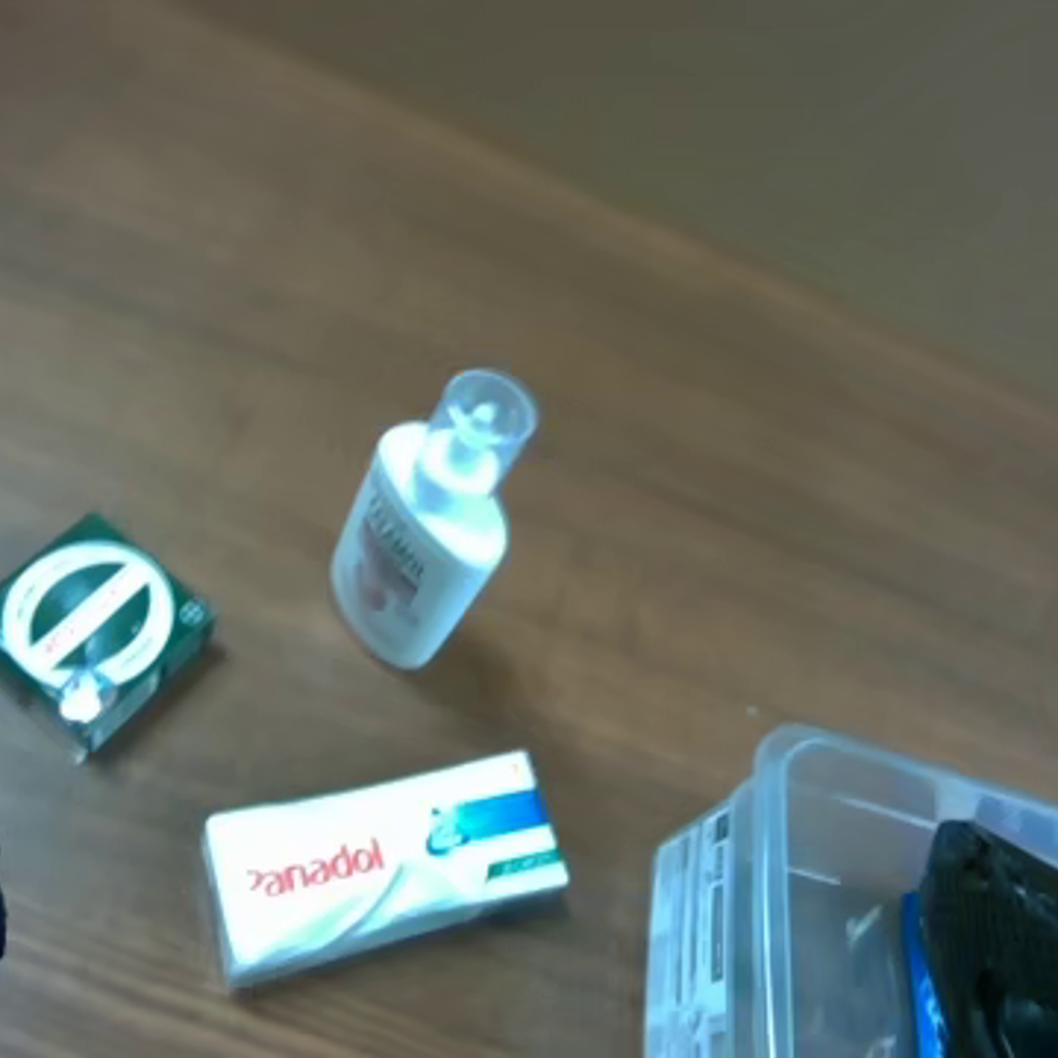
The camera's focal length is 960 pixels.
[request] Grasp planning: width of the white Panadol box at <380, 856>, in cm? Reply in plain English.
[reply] Edge to edge, the white Panadol box at <380, 856> spans 5.1 cm.
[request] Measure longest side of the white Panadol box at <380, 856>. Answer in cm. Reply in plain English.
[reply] End to end, the white Panadol box at <380, 856> spans about 11.9 cm.
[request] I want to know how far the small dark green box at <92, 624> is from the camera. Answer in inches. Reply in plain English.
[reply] From the viewpoint of this photo, the small dark green box at <92, 624> is 13.1 in away.
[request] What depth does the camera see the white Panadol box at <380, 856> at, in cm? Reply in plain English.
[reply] The white Panadol box at <380, 856> has a depth from the camera of 31.7 cm.
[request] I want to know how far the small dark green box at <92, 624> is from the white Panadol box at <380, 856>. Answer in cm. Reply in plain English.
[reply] The small dark green box at <92, 624> and the white Panadol box at <380, 856> are 12.8 cm apart.
